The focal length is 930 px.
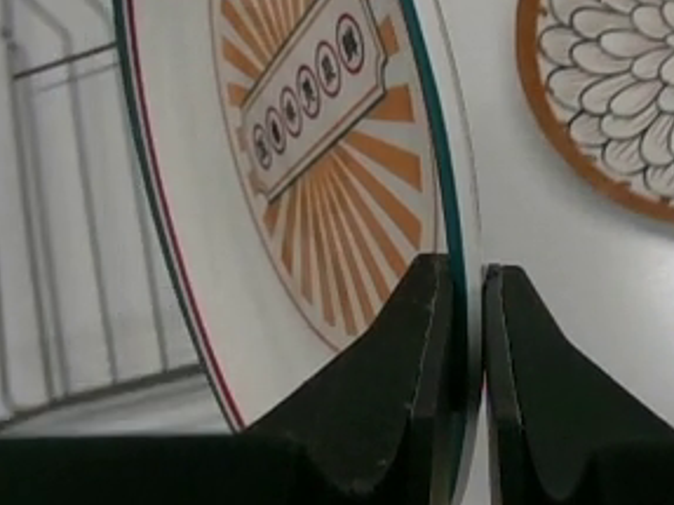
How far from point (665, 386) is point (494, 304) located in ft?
1.15

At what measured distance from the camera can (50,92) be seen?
1.897 ft

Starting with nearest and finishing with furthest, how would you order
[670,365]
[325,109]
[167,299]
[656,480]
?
[656,480]
[325,109]
[670,365]
[167,299]

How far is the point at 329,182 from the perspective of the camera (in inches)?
8.53

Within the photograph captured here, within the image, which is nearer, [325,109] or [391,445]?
[391,445]

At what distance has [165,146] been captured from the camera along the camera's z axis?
27.8 cm

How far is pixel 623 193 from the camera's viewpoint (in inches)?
17.07

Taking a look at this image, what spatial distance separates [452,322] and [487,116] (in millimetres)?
369

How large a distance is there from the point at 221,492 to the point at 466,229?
0.10 metres

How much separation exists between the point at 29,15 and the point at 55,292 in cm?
17.3

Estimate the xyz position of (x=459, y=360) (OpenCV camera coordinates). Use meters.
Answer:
(0.017, 0.015, 0.128)

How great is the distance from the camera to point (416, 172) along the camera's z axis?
18.2cm

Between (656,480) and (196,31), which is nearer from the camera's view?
(656,480)

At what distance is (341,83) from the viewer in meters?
0.20

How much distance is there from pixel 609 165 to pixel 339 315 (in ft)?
0.86

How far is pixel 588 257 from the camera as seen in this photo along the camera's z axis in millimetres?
456

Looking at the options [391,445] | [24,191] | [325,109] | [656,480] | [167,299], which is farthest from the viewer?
[24,191]

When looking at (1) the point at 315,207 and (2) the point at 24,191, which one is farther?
(2) the point at 24,191

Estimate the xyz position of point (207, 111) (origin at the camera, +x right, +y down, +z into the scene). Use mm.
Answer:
(-36, -40, 266)

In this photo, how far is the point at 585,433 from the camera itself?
8.0cm

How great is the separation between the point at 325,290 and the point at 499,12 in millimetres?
302

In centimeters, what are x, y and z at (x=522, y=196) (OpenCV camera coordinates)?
(9.6, -2.9, 47.0)

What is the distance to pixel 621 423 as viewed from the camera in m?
0.08
